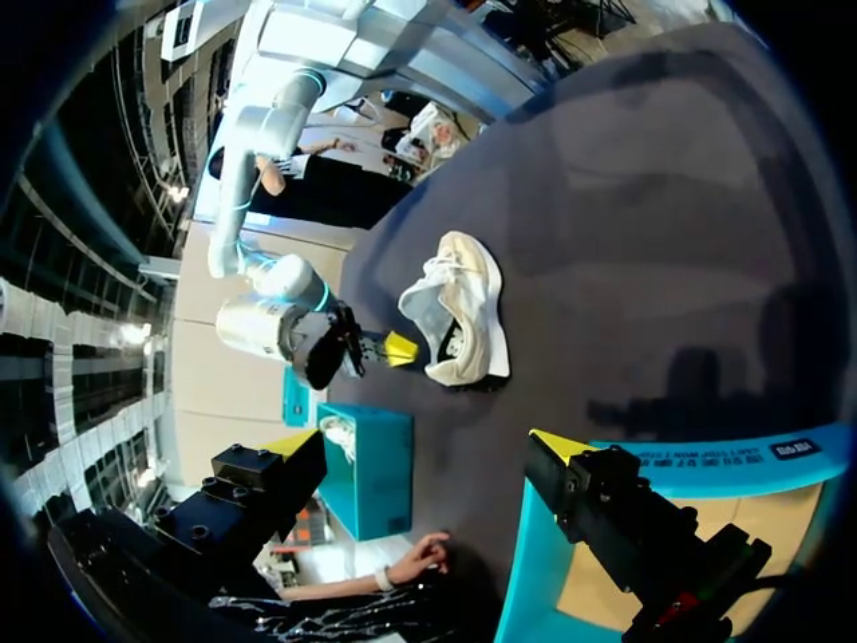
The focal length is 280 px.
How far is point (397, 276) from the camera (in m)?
0.781
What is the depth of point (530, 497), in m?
0.205
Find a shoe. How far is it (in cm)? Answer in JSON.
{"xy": [455, 308], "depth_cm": 40.2}
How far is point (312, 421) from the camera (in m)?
1.740
